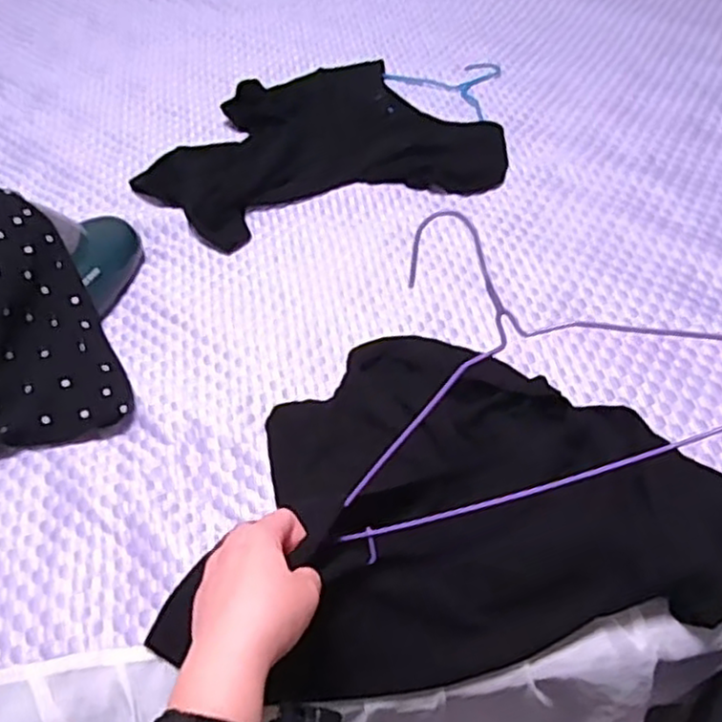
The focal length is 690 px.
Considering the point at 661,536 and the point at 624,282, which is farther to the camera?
the point at 624,282

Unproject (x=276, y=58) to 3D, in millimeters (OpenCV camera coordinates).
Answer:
(-143, -513, 1175)

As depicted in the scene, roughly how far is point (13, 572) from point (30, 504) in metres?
0.07

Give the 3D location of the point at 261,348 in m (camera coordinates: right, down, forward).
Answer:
(-0.109, -0.014, 0.754)

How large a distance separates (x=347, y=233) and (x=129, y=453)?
0.38 meters

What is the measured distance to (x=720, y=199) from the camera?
869 mm

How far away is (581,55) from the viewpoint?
44.78 inches

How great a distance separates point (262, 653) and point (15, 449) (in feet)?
1.38

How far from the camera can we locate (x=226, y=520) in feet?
2.04

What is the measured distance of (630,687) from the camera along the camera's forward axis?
563mm

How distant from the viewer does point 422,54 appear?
1168mm

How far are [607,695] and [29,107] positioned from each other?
112.2 cm

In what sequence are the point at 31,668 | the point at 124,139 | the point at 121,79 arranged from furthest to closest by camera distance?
the point at 121,79
the point at 124,139
the point at 31,668

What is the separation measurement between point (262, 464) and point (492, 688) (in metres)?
0.27

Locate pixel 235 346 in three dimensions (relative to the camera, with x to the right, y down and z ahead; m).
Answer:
(-0.138, -0.016, 0.759)

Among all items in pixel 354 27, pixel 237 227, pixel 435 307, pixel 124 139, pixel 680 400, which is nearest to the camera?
pixel 680 400

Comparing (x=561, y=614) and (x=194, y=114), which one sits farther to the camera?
(x=194, y=114)

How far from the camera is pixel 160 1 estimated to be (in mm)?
1302

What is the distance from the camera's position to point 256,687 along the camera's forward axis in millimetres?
367

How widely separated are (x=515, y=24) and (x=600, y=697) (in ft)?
3.62

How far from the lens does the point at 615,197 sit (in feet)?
2.89

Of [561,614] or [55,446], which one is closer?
[561,614]

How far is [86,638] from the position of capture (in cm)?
56.1
